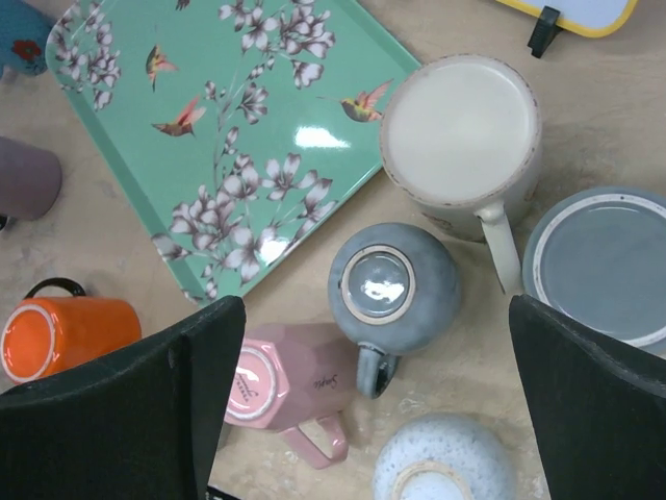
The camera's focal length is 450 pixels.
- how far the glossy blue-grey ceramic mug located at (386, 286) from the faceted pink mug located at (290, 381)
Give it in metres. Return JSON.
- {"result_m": 0.09}
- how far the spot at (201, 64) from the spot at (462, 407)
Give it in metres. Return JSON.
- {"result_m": 0.44}
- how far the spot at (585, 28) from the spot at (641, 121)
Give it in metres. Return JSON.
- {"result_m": 0.08}
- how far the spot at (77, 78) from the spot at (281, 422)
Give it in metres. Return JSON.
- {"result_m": 0.51}
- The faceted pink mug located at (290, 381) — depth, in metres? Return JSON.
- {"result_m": 0.30}
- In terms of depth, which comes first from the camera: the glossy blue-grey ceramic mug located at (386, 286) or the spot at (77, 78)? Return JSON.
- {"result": "glossy blue-grey ceramic mug located at (386, 286)"}
